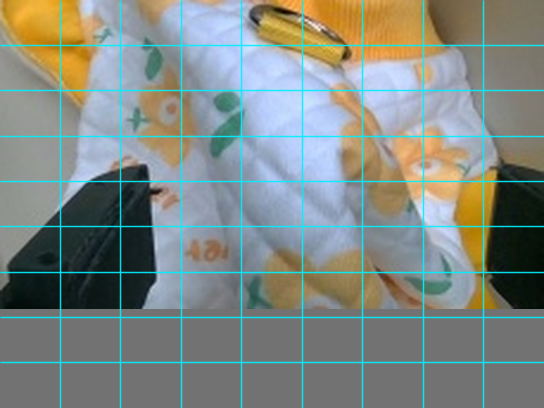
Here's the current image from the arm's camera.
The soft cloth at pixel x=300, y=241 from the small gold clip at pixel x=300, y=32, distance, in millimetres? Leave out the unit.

49

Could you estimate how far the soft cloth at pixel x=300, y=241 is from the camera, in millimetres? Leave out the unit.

92

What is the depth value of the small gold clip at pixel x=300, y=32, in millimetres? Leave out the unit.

116

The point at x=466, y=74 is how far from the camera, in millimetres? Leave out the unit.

176

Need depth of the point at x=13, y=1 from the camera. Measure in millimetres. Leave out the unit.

191

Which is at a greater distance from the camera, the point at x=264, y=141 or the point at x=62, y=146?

point at x=62, y=146

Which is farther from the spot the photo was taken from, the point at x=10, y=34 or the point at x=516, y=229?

point at x=10, y=34

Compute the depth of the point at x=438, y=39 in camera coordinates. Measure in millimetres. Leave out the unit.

170

